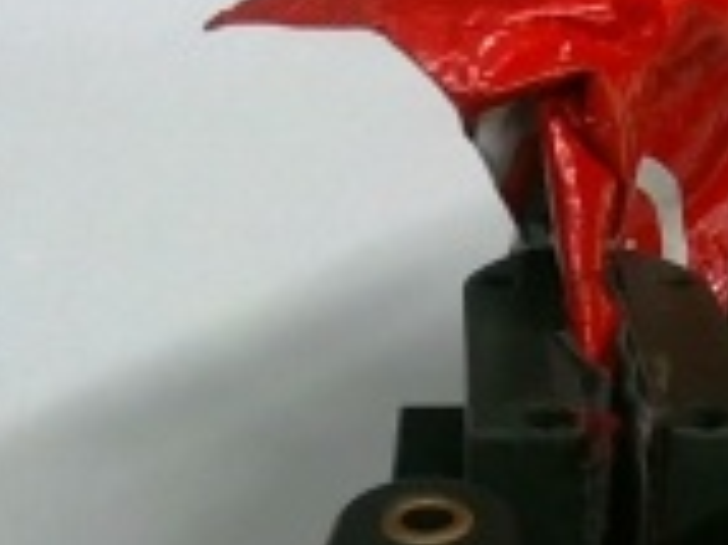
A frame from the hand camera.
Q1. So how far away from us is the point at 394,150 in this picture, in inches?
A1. 11.1 inches

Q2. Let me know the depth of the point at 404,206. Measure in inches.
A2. 10.7 inches

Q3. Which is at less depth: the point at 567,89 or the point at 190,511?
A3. The point at 567,89

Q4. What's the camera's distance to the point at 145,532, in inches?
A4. 8.3 inches

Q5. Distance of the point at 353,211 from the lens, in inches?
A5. 10.6 inches

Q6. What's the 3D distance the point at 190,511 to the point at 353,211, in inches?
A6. 3.4 inches

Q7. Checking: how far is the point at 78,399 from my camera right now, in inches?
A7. 9.0 inches

